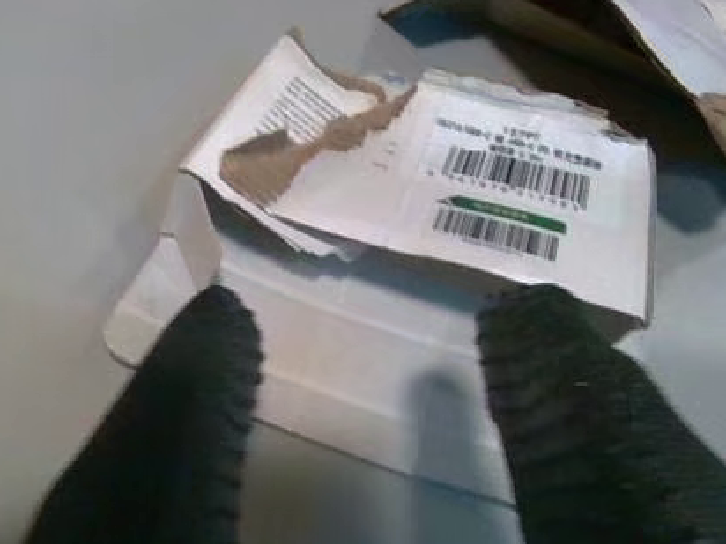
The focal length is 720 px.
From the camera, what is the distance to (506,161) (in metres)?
0.168

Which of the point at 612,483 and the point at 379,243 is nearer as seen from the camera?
the point at 612,483

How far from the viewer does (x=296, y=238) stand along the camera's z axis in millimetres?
151

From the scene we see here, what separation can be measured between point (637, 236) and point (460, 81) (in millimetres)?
60

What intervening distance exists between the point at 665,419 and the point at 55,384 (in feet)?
0.339

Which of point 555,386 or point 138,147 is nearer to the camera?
point 555,386

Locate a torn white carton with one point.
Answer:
(444, 206)

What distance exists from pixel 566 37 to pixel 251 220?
14.1 cm

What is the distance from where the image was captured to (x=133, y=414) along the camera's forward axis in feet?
0.235

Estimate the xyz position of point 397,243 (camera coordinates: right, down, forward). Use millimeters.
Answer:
(7, -6, 149)

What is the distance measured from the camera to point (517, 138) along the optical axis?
0.173 metres

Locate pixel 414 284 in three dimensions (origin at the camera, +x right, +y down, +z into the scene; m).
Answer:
(0.011, 0.003, 0.159)

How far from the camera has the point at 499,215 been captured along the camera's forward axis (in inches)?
6.15

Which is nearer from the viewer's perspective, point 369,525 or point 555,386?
point 555,386

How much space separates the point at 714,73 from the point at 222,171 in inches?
5.38

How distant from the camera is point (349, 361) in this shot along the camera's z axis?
142 mm

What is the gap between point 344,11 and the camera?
240 millimetres

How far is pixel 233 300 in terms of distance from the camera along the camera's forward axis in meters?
0.100
